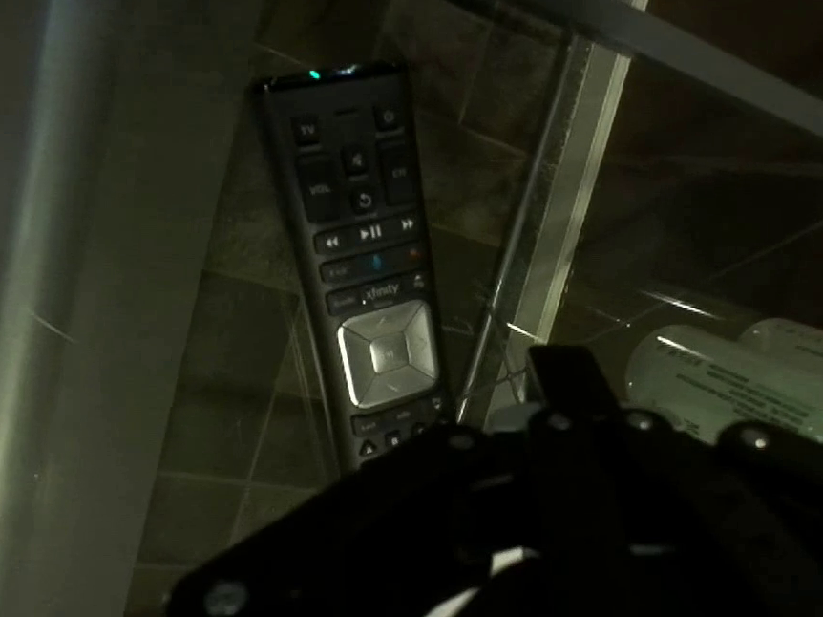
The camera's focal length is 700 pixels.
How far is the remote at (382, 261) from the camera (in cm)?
23.2
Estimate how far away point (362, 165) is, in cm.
22.1
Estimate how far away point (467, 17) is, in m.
0.27
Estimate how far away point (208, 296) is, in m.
0.25
